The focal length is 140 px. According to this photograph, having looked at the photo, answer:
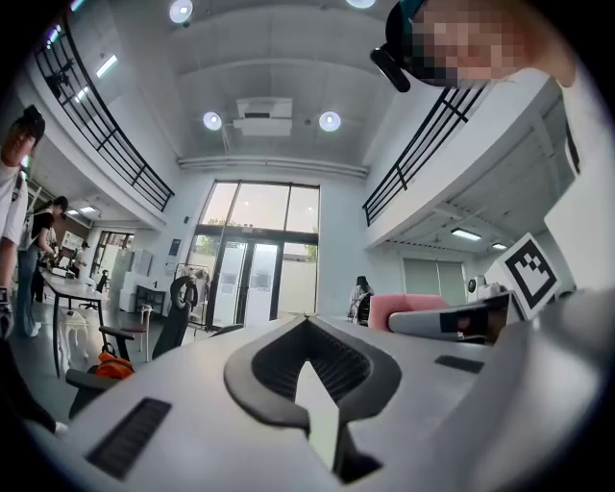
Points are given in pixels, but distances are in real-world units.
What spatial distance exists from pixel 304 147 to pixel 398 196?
11.935 ft

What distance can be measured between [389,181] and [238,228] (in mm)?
4075

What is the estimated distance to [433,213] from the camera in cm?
227.2

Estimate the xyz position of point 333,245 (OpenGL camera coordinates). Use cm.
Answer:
(73.4, 3.4, -371.8)

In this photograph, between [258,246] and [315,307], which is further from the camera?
[258,246]

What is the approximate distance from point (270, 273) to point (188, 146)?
5.272 m

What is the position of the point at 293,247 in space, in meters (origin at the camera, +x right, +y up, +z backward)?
(-0.318, -0.017, -3.886)

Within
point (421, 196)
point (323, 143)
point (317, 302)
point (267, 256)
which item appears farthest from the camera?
point (323, 143)

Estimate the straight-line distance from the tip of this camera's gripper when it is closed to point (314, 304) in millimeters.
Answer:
3603

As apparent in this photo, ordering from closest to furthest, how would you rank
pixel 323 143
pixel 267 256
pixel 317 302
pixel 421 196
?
pixel 421 196
pixel 317 302
pixel 267 256
pixel 323 143

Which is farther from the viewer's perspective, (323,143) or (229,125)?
(323,143)

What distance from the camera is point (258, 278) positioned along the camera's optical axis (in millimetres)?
3520

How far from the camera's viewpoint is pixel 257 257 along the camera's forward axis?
3696mm

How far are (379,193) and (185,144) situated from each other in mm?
6399

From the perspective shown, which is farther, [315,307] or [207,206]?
[207,206]

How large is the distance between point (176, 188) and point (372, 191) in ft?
20.652

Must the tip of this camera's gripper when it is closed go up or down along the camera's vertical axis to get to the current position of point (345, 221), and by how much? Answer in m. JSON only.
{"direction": "up", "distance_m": 0.765}

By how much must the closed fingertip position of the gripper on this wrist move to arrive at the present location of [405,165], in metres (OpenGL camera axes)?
(2.003, 1.695, -2.282)

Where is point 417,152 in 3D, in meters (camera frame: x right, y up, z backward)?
(2.126, 1.798, -2.078)

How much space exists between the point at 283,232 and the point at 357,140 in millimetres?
3812

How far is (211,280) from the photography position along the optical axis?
3.280m

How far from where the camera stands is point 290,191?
4.502m

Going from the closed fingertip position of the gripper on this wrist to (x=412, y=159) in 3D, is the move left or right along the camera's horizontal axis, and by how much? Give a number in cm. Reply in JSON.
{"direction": "right", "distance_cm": 211.1}

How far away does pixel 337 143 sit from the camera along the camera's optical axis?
4.189 meters

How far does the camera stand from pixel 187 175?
4.006 m

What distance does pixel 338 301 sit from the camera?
128.47 inches

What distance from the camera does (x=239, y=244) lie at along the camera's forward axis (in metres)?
3.742
